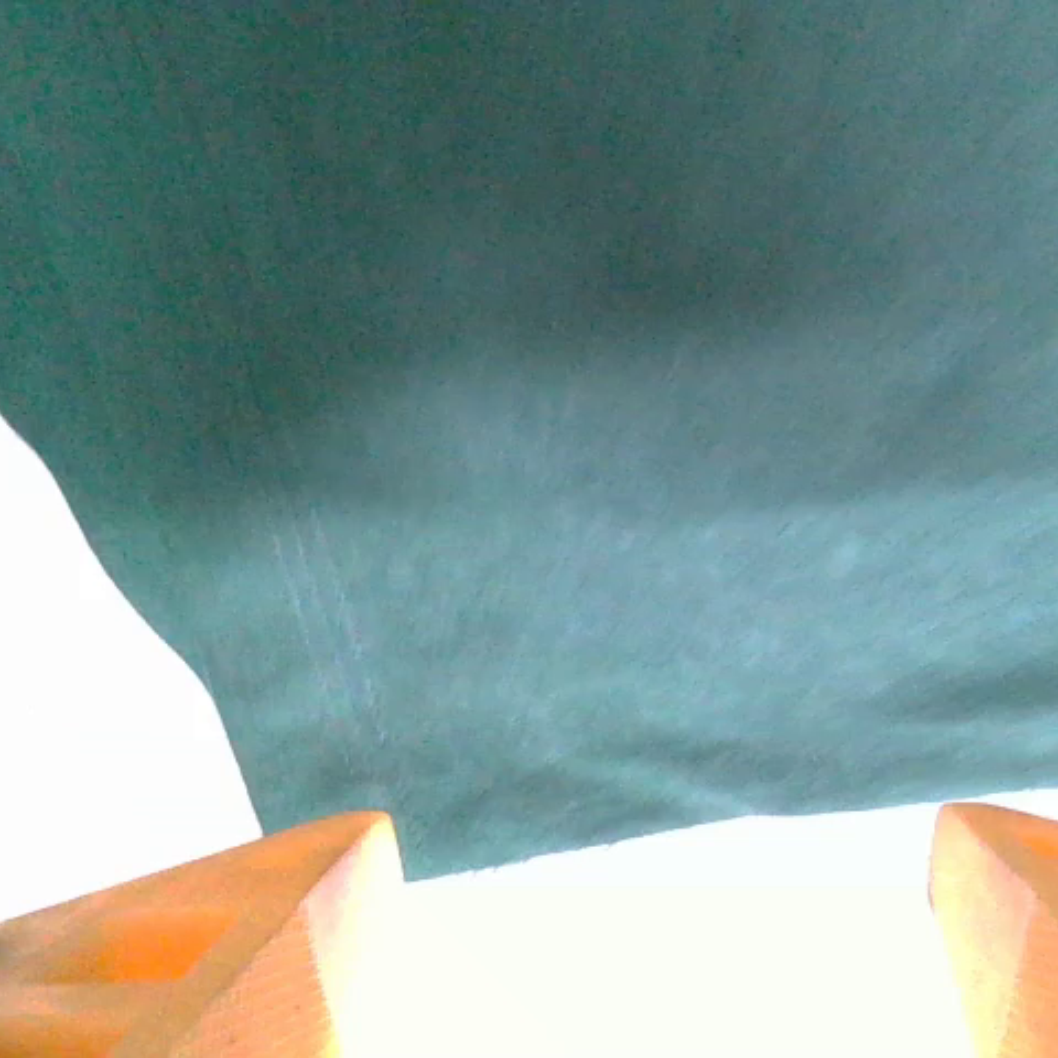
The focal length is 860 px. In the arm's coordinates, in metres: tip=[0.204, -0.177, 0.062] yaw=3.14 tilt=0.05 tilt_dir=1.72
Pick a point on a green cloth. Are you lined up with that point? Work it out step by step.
Green cloth: pixel (616, 419)
Going straight down, the gripper lands at: (661, 593)
Gap right in the picture ≈ -0.006 m
Gap up in the picture ≈ 0.030 m
Picture right, in the arm's axes = (cos(yaw), sin(yaw)) = (cos(3.14), sin(3.14)) = (-1.000, 0.002)
Picture up, in the arm's axes = (-sin(yaw), cos(yaw)) = (-0.002, -1.000)
Move = gap right * picture right + gap up * picture up = -0.006 * (-1.000, 0.002) + 0.030 * (-0.002, -1.000) = (0.006, -0.030) m
New position = tip + move = (0.204, -0.177) + (0.006, -0.030) = (0.210, -0.207) m
Length of the move = sqrt(0.006^2 + (-0.030)^2) = 0.031 m
Lined up (within 0.02 m)? 0.031 >= 0.02, so no
